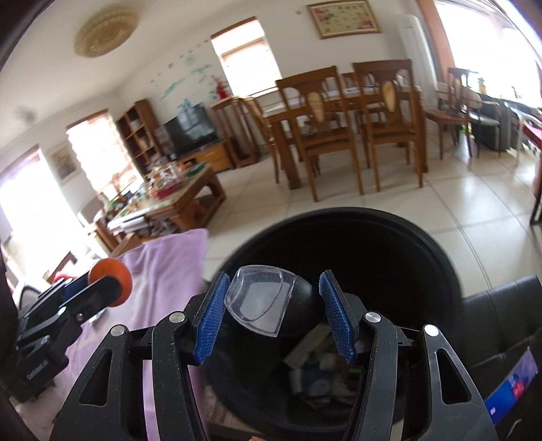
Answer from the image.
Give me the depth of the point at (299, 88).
1.18 m, roughly.
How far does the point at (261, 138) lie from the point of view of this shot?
It's 3.33 m away.
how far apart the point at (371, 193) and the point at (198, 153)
Roughly 2.81 m in a straight line.
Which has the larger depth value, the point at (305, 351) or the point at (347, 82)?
Looks like the point at (347, 82).
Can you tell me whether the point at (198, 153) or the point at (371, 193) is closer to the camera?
the point at (371, 193)
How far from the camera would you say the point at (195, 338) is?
Roughly 0.07 m.
